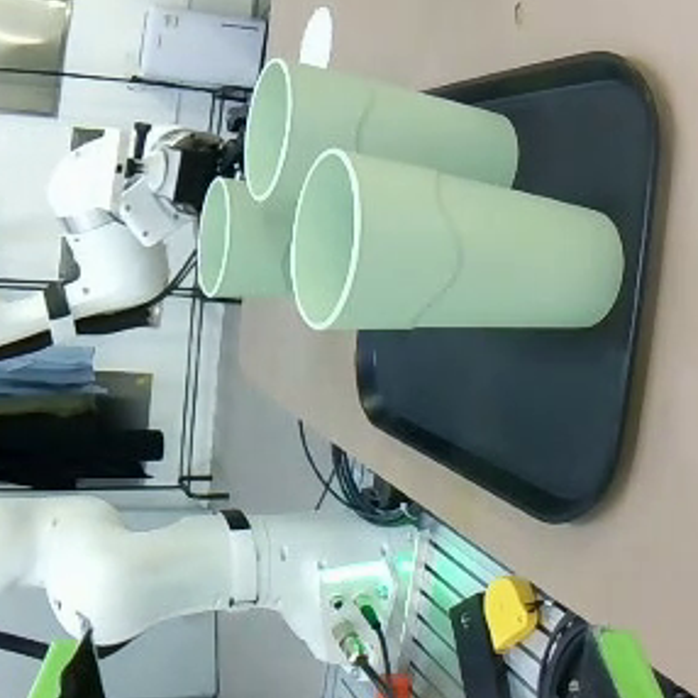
Down or up in the picture: which way must the black tray at (518, 408) go to end up at the mint-green cup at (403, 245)?
Answer:
Up
If the robot picked up the mint-green cup, would it need to carry it left or right to reach the black tray at (518, 408)?
Answer:
Right
Quick check: is the mint-green cup less than 0.05 m wide?
Answer:
No
